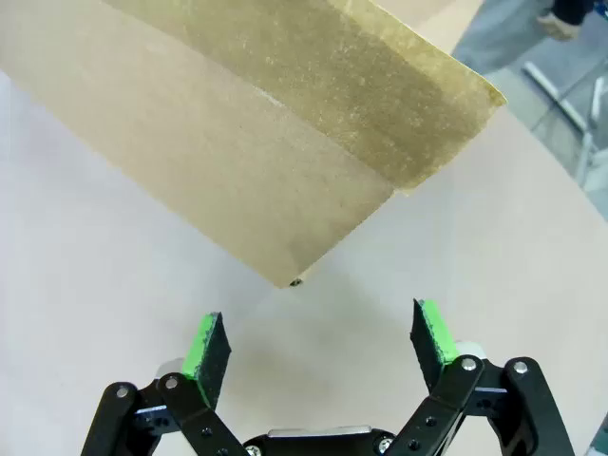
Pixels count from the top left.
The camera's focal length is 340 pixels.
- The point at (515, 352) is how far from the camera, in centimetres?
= 26.0
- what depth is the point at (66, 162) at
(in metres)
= 0.232
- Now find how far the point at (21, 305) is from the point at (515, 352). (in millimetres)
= 430
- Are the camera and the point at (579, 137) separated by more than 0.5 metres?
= yep
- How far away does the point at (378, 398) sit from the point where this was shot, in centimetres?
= 24.3
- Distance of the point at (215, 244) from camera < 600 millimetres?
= yep
